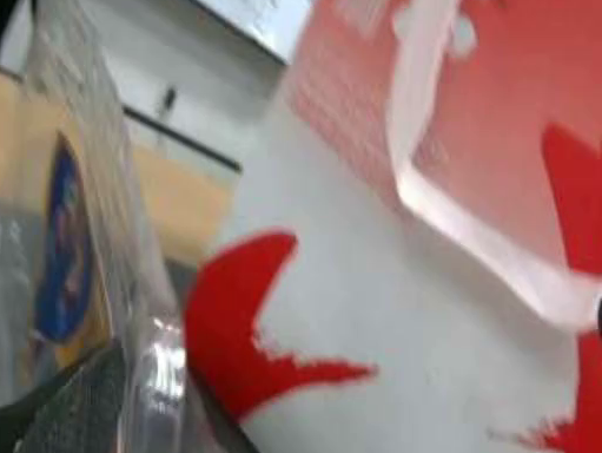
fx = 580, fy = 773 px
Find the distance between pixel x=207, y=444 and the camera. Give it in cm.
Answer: ~31.8 centimeters.
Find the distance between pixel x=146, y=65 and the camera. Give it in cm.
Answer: ~285.2 centimeters.
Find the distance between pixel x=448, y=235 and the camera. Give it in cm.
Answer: ~21.5 centimeters.
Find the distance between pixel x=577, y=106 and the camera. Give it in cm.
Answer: ~22.8 centimeters.
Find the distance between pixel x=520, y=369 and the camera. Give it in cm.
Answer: ~24.7 centimeters.
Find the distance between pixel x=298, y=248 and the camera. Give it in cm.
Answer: ~31.9 centimeters.
